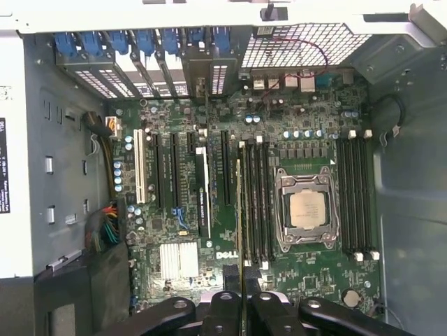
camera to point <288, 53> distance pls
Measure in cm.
27.5

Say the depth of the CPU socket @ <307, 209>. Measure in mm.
336

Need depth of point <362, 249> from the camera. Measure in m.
0.339

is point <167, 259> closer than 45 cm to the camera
Yes

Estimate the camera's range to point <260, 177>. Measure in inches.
13.4

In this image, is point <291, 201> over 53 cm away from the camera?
No

